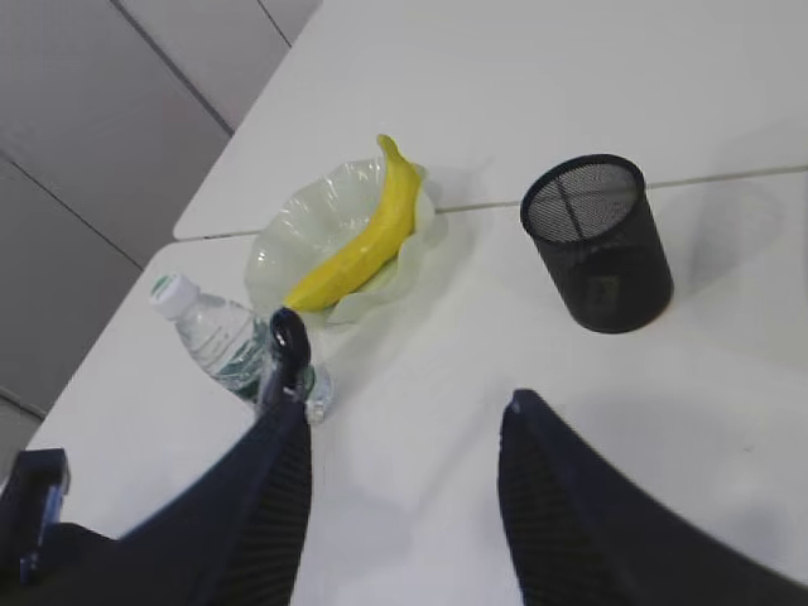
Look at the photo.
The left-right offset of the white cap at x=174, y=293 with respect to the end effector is 16 cm to the left.
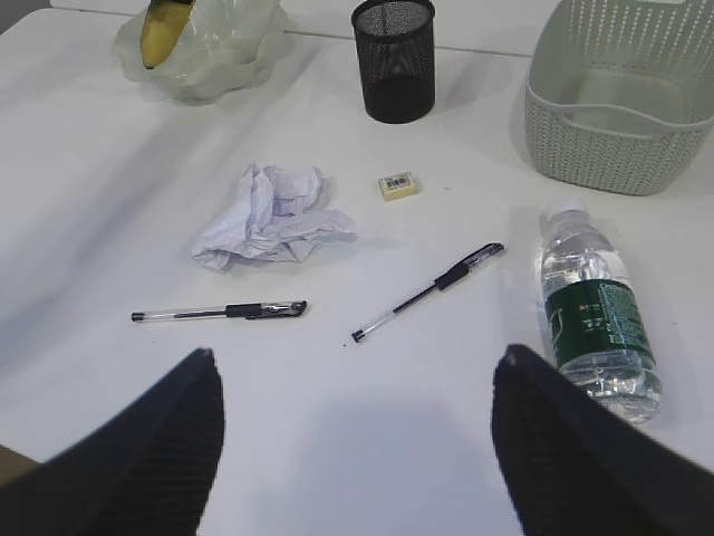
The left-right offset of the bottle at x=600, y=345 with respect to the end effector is 16 cm to the right.
